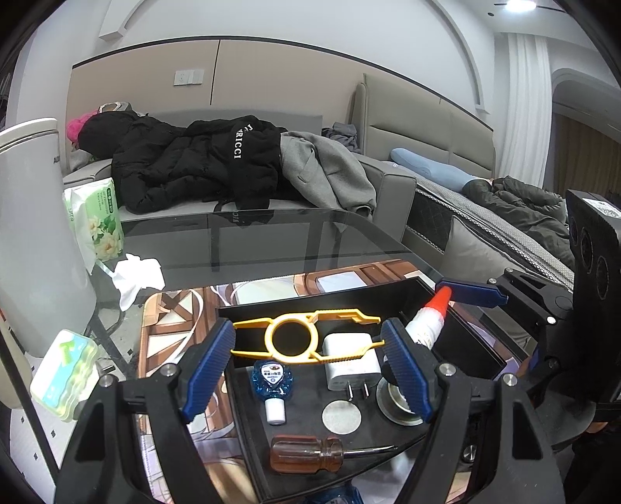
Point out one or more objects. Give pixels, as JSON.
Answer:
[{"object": "tray", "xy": [311, 306]}]

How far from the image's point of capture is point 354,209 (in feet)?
2.757

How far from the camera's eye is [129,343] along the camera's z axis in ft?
0.568

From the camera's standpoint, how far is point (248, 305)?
14.9cm

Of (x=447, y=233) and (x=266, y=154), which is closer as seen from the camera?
(x=266, y=154)

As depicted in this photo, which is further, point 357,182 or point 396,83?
point 396,83

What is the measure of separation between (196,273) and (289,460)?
0.256 metres

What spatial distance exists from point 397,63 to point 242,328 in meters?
1.958

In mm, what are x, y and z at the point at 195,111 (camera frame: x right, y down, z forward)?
(-616, -798, 1008)

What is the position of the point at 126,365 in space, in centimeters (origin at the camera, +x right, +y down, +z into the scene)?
(-16.5, 9.8, 15.1)

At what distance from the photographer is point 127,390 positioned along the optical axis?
0.055m

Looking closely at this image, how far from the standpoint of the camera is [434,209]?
3.065 feet

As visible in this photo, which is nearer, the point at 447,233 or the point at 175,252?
the point at 175,252

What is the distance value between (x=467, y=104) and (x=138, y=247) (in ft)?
8.688

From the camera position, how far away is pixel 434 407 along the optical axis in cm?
5.8

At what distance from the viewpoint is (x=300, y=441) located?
11.4cm

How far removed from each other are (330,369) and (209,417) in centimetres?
10.1

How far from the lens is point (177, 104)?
98.7 centimetres
